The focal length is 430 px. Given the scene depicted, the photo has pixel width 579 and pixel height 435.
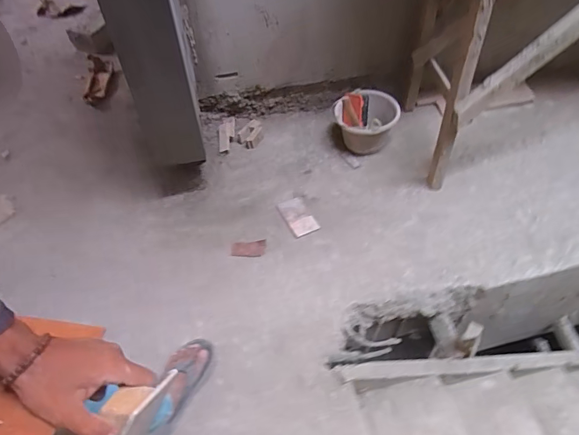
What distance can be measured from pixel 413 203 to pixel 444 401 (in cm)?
62.7

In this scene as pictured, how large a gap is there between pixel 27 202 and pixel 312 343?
3.764 feet

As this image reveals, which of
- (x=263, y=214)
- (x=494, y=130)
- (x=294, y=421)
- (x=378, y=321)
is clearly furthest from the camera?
(x=494, y=130)

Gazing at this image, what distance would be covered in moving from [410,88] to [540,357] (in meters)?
1.073

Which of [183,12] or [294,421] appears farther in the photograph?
[183,12]

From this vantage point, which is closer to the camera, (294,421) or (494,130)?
(294,421)

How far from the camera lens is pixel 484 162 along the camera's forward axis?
1576 mm

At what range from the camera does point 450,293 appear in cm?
127.2

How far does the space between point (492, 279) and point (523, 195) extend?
381 millimetres

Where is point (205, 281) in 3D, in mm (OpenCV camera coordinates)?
(-260, 196, 1326)

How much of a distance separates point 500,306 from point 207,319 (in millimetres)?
945

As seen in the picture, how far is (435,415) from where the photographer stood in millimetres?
1160

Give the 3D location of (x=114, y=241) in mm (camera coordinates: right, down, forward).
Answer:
(-563, 79, 1396)

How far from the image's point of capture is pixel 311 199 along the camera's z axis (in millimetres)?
1482

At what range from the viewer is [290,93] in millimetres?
1677

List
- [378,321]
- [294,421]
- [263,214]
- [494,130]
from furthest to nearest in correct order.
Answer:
[494,130]
[263,214]
[378,321]
[294,421]

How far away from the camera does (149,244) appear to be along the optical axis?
1.394 metres

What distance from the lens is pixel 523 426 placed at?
1.262 m

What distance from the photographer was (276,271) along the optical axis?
132.4 cm

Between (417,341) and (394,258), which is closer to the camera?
(394,258)

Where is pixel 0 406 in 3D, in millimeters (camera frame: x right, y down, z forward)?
(-261, 170, 393)

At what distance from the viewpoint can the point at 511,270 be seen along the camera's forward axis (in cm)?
128.0

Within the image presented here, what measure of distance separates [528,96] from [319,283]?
122.3cm
